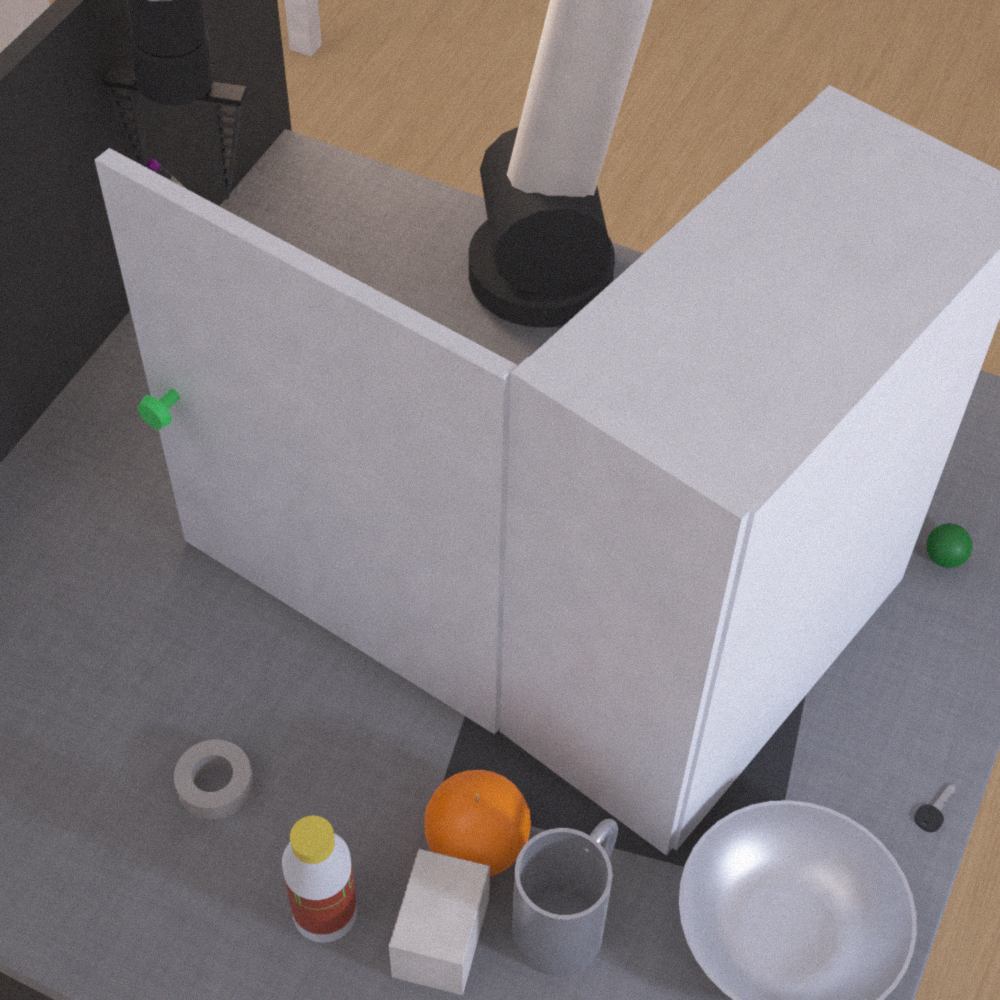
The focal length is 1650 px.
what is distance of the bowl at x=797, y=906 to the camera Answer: 1.24 meters
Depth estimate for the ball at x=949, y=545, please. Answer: 1.40 meters
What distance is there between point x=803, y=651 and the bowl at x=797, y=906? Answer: 0.19 meters
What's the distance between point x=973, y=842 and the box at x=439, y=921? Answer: 1.29 meters
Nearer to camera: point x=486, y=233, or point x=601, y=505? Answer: point x=601, y=505
